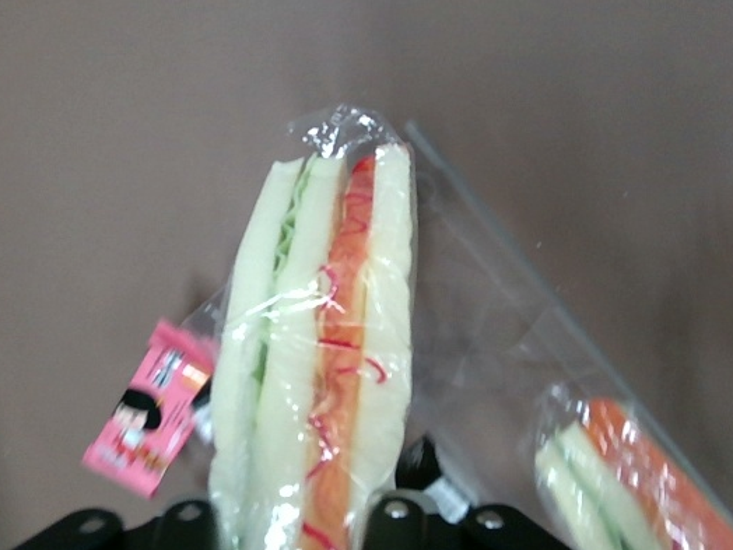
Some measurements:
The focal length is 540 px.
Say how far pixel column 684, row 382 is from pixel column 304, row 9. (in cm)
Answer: 36.4 cm
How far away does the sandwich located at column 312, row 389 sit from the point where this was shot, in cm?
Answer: 12.3 cm
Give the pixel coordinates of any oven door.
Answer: no oven door visible
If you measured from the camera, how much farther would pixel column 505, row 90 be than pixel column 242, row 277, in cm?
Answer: 20.9 cm
